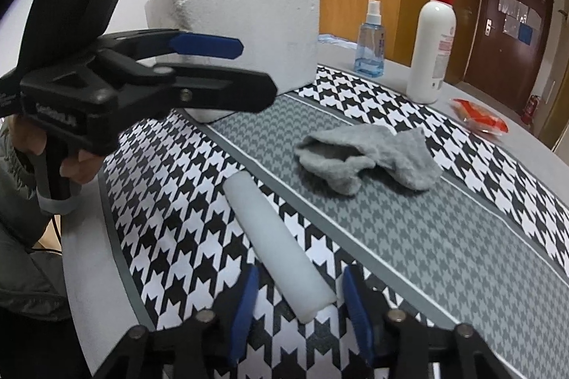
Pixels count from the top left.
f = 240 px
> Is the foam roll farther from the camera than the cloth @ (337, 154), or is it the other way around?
cloth
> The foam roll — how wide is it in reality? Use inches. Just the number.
0.9
